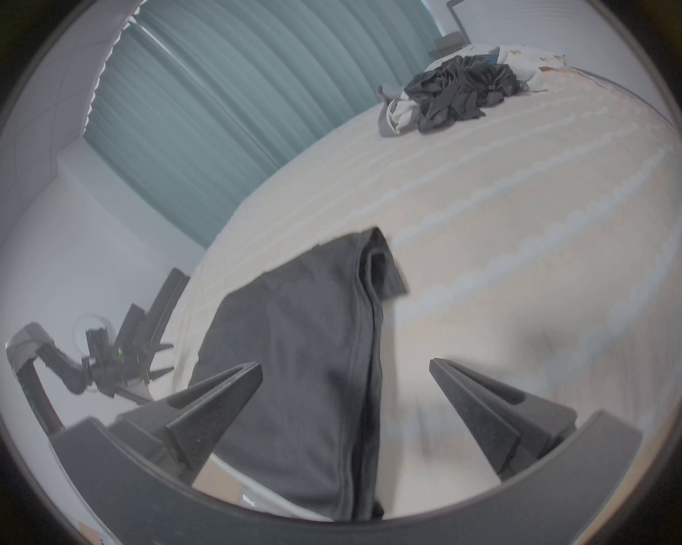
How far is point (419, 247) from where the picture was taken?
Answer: 6.2 in
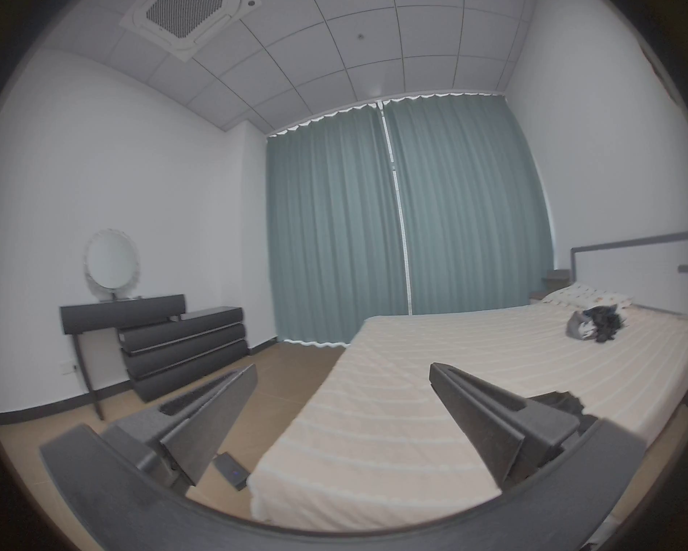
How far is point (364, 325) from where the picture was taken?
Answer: 53.6 in
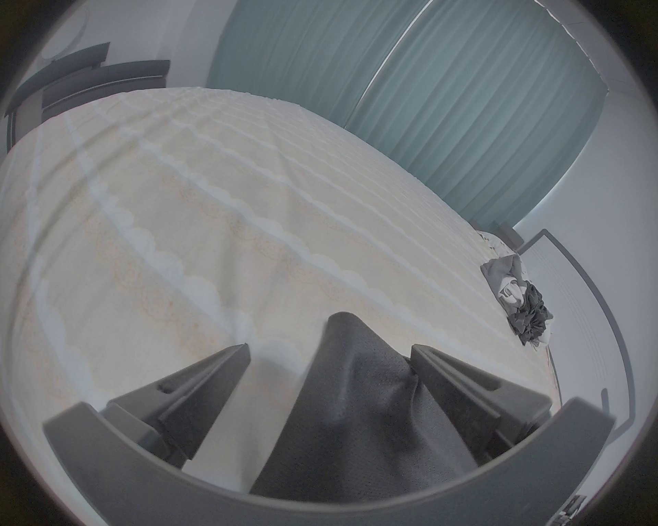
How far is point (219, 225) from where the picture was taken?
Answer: 4.6 in
